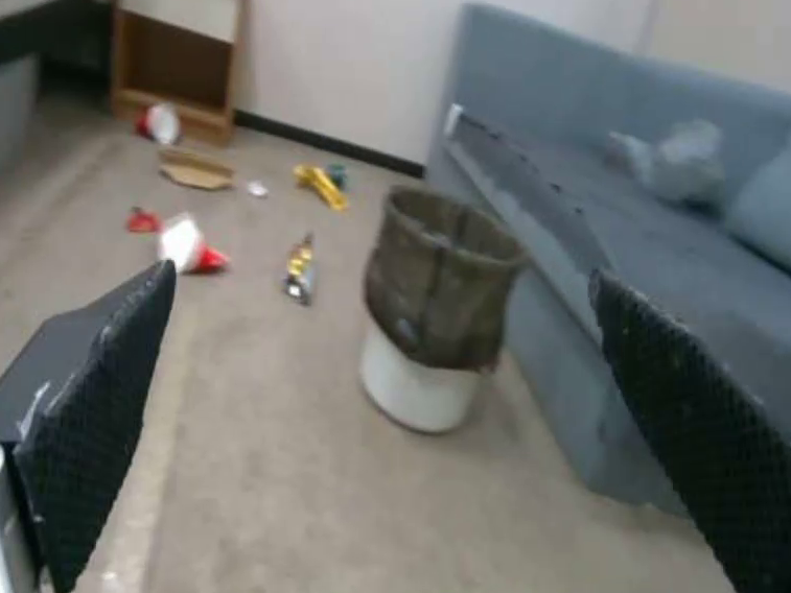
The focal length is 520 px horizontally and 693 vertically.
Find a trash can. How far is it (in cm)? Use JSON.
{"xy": [445, 261], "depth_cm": 76.3}
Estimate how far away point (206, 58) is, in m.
1.892
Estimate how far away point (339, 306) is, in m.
1.145
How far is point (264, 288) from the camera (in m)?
1.119
